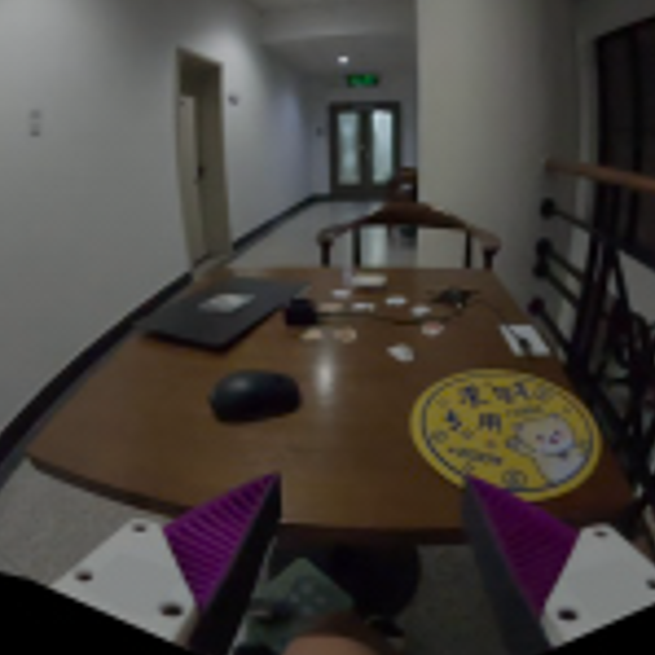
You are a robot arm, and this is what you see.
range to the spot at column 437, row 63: 1.47 m
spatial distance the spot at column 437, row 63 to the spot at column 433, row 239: 0.95 m
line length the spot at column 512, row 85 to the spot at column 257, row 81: 3.85 m
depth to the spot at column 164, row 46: 2.14 m
